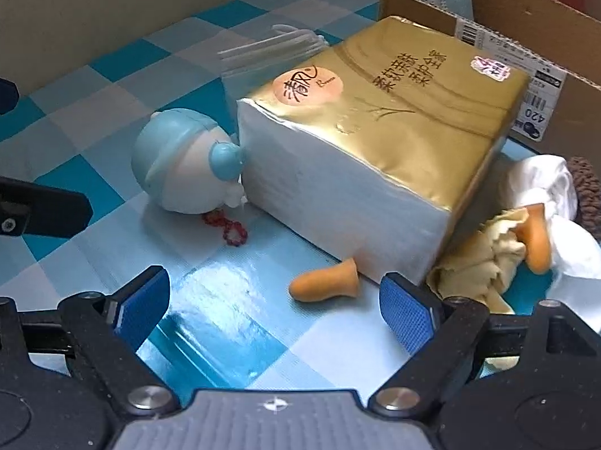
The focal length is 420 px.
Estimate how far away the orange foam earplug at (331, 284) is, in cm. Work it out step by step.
True span: about 2.9 cm
Opposite edges: (291, 297), (360, 275)
Apparent span = sqrt((360 - 291)^2 + (297 - 275)^2) = 72 px
Distance from the camera = focal length * true span / apparent span = 420 * 2.9 / 72 = 16.9 cm
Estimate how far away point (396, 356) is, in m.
0.151
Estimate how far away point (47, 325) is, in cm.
8.0
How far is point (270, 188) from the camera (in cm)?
18.9
